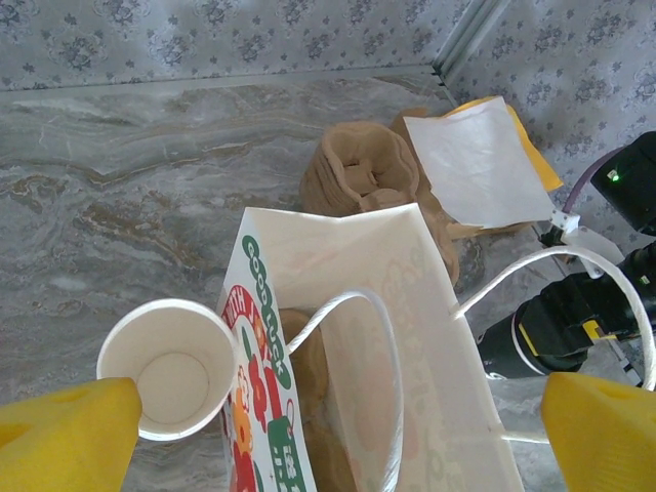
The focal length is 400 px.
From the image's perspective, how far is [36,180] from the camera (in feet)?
1.476

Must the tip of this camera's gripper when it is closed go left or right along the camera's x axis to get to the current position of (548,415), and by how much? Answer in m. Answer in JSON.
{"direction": "right", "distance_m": 0.048}

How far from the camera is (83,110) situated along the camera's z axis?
0.508 metres

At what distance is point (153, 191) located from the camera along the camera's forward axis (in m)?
0.490

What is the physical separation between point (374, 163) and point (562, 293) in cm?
24.8

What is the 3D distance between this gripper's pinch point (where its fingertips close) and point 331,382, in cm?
33.3

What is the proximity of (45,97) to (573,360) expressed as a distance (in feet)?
2.245

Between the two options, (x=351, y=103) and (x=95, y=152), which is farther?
(x=351, y=103)

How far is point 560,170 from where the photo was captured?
2.338 feet

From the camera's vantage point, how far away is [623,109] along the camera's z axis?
60.5 centimetres

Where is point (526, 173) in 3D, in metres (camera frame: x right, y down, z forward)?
(0.311, -0.117, 0.644)

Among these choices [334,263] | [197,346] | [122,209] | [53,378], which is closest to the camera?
[334,263]

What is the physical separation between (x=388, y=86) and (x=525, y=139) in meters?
0.255

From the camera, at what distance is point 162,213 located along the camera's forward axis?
0.481 metres

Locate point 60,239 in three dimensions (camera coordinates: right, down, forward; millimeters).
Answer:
(-294, -8, 431)

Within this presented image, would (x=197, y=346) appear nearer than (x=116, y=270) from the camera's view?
Yes

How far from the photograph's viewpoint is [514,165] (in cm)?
64.9

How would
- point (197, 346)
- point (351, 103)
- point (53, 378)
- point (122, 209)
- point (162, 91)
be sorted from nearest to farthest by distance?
point (197, 346) < point (53, 378) < point (122, 209) < point (162, 91) < point (351, 103)

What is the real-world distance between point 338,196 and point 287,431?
27.3 cm

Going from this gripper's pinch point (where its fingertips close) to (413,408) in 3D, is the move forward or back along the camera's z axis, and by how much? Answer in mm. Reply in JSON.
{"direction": "forward", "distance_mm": 176}

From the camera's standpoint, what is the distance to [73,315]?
1.319 ft

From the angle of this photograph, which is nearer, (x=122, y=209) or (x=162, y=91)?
(x=122, y=209)

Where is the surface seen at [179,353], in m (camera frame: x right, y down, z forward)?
(-0.139, 0.097, 0.363)

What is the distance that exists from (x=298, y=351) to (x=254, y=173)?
256 millimetres

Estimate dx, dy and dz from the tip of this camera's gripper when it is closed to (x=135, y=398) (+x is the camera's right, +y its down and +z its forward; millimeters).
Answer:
(-48, 1, 1)

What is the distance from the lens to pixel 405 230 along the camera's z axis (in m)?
0.270

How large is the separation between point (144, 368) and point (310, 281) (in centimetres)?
16.3
